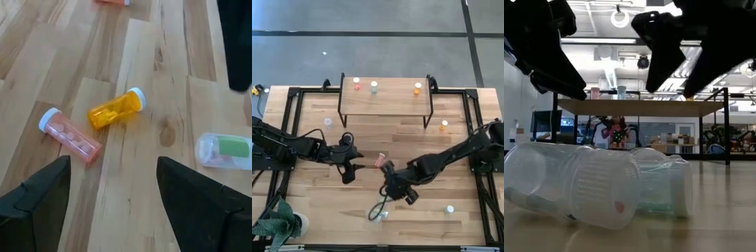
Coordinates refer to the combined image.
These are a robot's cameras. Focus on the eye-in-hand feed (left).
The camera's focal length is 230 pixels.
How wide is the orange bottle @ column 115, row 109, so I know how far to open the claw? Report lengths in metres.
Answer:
about 0.028 m
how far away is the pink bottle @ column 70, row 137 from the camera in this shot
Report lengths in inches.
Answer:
about 9.0 in
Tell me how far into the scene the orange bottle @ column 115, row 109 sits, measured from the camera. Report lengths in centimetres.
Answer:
about 25.1 cm
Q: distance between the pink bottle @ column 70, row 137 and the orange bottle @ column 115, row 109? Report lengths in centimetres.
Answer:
about 6.1 cm
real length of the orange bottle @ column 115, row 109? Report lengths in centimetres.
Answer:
about 6.6 cm
